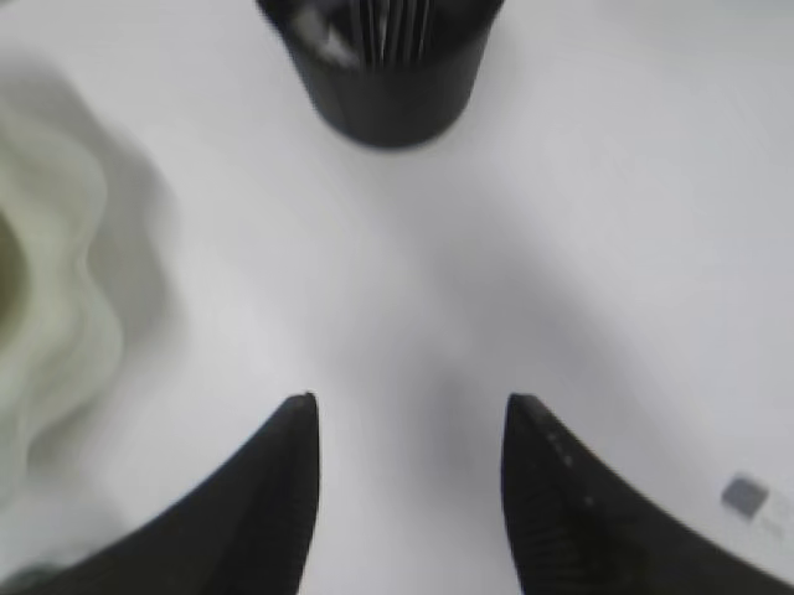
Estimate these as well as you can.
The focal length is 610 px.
For the jaws to point directly at the pen holder @ x=385, y=67, the camera frame direction is up.
Looking down the gripper's axis, the fingertips are behind the pen holder @ x=385, y=67 by 4.7 inches.
